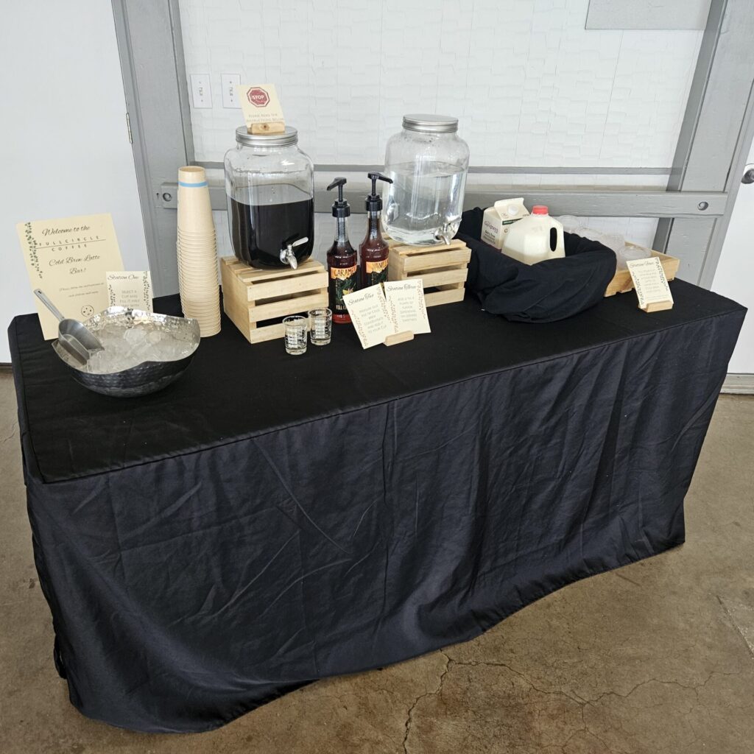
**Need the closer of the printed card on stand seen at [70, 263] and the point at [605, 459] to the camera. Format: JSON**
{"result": "printed card on stand seen at [70, 263]"}

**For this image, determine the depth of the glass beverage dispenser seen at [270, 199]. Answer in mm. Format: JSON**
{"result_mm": 2241}

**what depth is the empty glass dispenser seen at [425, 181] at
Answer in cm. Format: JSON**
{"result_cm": 252}

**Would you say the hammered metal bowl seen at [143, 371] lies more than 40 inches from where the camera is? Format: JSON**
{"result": true}

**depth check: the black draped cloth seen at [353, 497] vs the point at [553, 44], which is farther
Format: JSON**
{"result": "point at [553, 44]"}

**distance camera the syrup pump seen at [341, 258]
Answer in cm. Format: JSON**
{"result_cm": 221}

